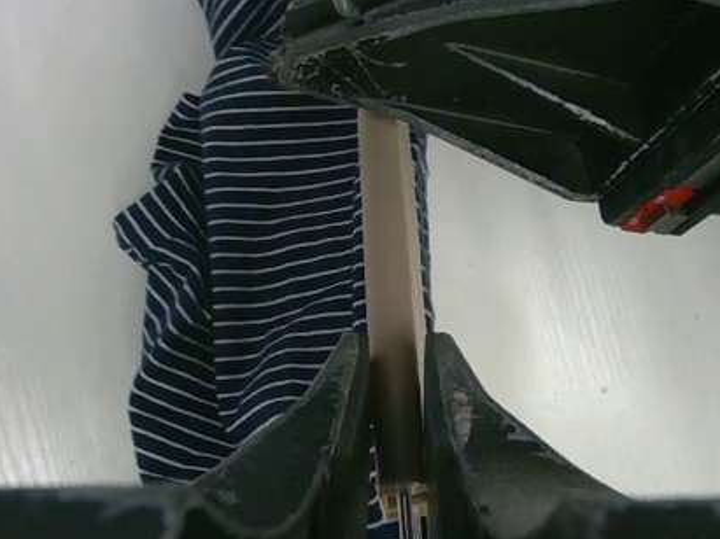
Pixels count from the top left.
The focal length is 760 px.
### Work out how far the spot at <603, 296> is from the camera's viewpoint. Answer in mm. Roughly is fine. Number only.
374

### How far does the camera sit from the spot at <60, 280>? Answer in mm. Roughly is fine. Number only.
307

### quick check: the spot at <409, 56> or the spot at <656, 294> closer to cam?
spot at <409, 56>

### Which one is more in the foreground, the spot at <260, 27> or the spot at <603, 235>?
spot at <260, 27>

